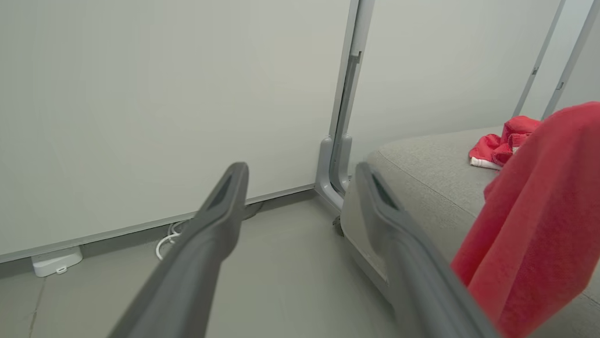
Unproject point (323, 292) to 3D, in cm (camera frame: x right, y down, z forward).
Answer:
(5.7, 29.0, 68.0)

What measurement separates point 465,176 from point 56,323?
0.819 meters

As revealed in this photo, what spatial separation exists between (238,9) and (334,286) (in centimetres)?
66.6

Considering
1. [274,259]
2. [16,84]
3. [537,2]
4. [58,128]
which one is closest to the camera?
[16,84]

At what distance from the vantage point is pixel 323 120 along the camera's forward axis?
32.53 inches

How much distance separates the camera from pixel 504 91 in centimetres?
121.7

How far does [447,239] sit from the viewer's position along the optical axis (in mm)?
435

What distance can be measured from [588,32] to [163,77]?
1.560 metres

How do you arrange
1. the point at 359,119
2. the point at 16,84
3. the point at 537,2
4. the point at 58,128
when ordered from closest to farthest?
1. the point at 16,84
2. the point at 58,128
3. the point at 359,119
4. the point at 537,2

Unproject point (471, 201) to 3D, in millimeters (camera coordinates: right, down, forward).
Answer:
(271, 51, 435)

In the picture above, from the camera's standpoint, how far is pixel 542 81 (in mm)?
1224

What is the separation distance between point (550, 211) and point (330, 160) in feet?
2.431

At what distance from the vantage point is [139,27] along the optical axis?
1.676 feet

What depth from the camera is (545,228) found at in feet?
0.628

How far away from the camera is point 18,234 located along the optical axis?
58.9 centimetres

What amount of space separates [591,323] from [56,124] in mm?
850

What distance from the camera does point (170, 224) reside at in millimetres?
826

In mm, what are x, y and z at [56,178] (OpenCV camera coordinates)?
(-486, 20, 572)

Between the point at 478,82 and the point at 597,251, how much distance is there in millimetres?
1121

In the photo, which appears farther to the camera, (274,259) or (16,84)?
(274,259)

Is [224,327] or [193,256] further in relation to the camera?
[224,327]

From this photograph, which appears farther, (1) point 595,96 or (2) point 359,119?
(1) point 595,96

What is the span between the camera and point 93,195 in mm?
625
